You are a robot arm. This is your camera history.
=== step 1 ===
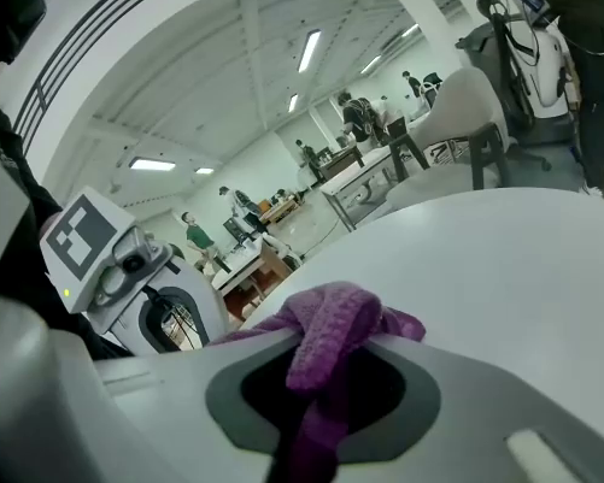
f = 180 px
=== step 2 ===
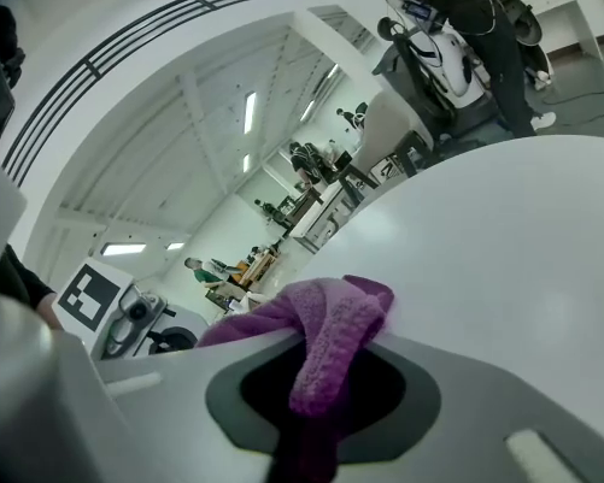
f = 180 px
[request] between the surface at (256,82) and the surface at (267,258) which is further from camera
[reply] the surface at (267,258)
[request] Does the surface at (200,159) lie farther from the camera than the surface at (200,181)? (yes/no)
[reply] no
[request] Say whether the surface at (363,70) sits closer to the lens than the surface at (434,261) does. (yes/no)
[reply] no
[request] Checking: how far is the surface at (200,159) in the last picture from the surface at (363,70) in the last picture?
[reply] 11.4 ft
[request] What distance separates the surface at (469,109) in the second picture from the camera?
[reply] 3.2 ft
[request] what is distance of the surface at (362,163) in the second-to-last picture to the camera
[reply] 4.4 ft
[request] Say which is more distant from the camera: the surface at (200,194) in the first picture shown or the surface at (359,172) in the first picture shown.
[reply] the surface at (200,194) in the first picture shown
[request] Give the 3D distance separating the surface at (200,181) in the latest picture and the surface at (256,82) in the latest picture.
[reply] 8.7 ft
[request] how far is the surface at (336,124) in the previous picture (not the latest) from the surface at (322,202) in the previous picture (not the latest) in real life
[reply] 9.1 ft
